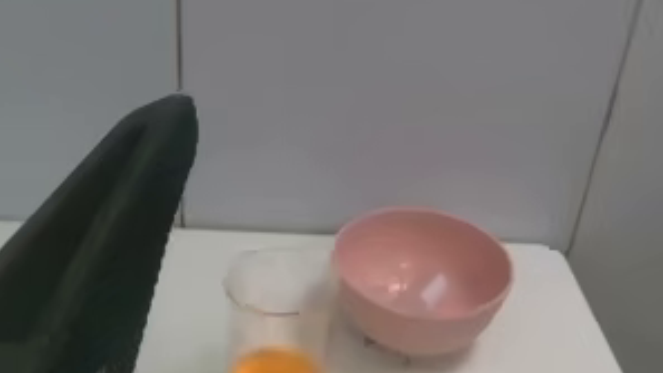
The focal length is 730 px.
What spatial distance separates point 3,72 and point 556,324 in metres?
0.533

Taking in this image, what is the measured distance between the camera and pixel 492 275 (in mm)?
603

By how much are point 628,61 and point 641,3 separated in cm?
5.5

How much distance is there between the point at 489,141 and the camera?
686 millimetres

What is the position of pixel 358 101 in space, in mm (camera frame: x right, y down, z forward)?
(26, -78, 663)

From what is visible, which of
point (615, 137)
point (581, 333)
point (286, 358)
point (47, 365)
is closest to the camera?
point (47, 365)

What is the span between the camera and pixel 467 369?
1.914ft

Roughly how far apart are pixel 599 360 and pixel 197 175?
39.9cm

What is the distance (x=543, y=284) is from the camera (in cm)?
68.5

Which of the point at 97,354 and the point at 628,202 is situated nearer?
the point at 97,354

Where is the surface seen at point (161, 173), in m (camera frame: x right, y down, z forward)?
(-0.023, -0.002, 0.103)

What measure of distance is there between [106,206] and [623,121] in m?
0.663

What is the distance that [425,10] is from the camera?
2.032ft

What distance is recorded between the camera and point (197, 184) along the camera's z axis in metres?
0.707

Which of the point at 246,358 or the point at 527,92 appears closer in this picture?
the point at 246,358

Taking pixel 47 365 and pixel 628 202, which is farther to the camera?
pixel 628 202

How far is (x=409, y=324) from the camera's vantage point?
0.535 m

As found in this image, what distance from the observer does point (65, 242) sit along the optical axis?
8.8cm

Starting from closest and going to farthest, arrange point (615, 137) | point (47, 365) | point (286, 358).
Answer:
point (47, 365) → point (286, 358) → point (615, 137)

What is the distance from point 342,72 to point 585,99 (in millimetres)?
230

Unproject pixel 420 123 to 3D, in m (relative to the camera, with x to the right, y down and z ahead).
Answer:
(0.085, -0.059, 0.676)

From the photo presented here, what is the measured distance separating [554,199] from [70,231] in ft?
2.235

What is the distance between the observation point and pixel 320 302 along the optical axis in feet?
2.107
